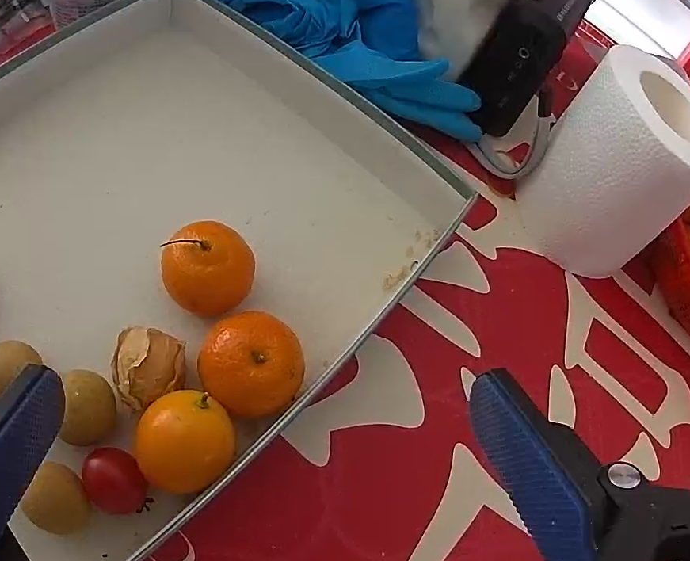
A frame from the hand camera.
Q: Which has the larger depth value, the red counter at (339, 559) or the shallow white tray at (70, 163)?
A: the shallow white tray
Q: The red counter at (339, 559) is how far from the white paper roll at (616, 163)?
A: 196 millimetres
Q: is the white paper roll at (616, 163) further away than 80 millimetres from cam
True or false?
A: true
Q: What's the depth to point (126, 394)?
A: 153 millimetres
Q: how far point (245, 397) from the shallow white tray at (70, 163)
A: 142 millimetres
Q: Pick the nearer of point (123, 370) and point (410, 51).
A: point (123, 370)
Q: Give the depth of point (129, 196) relative to the camera.
A: 202 millimetres
